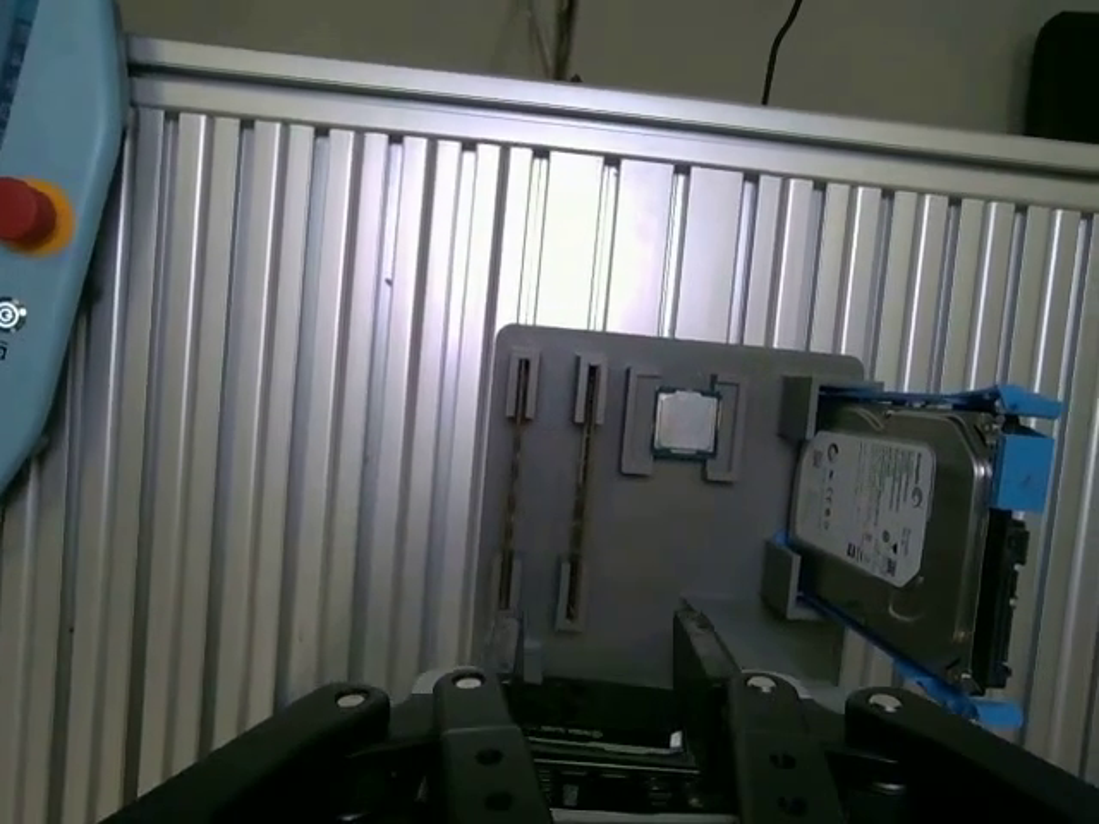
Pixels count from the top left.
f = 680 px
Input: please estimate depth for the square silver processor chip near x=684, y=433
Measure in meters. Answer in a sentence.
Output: The range from the camera to the square silver processor chip near x=684, y=433 is 0.364 meters.
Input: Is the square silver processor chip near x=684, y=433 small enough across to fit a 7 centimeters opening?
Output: Yes
